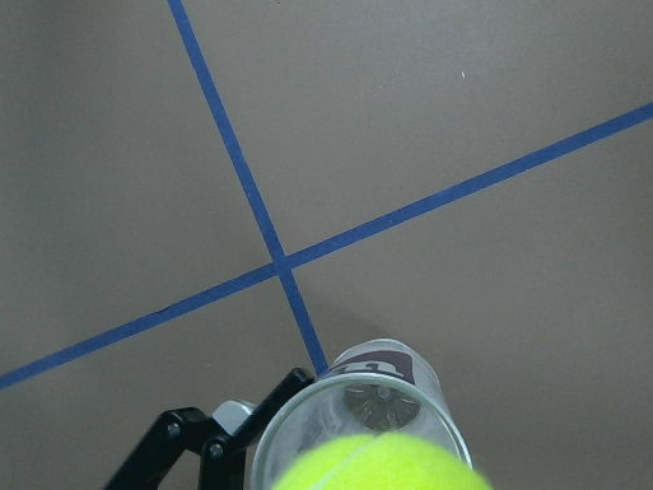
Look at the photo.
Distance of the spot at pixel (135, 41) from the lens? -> 461 millimeters
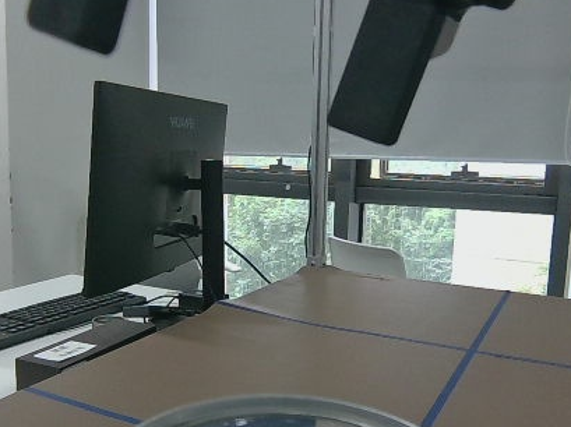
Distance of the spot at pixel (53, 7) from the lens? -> 117 millimeters
